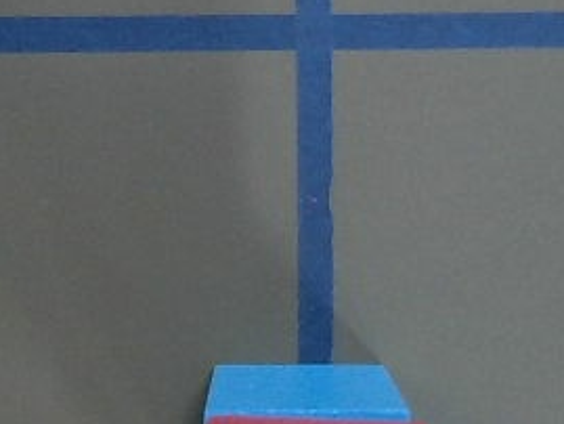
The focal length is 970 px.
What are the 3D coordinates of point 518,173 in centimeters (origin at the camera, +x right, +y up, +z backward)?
(6.6, 1.1, -27.2)

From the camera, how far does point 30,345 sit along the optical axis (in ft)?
0.89

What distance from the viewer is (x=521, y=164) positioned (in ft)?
0.89

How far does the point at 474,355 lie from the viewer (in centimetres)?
27.5

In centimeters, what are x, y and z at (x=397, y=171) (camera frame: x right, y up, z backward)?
(3.2, 1.1, -27.1)

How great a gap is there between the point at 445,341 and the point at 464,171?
48 millimetres

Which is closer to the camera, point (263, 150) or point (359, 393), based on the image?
point (359, 393)

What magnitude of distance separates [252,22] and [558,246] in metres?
0.11

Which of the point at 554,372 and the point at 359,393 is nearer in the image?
the point at 359,393

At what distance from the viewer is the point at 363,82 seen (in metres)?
0.27

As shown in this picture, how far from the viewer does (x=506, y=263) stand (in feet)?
0.90

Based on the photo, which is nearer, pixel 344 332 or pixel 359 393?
pixel 359 393

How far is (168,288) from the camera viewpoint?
27.2cm

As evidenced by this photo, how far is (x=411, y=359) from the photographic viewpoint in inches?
10.81

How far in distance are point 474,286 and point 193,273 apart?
0.258 ft

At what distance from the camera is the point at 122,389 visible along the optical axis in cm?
27.3

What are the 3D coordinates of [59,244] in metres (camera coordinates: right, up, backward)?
(-0.062, -0.009, -0.270)

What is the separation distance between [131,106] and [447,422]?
0.411 ft

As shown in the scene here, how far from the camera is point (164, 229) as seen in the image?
0.27 metres

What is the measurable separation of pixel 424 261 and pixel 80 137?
102 millimetres

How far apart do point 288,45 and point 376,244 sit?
6.1 cm
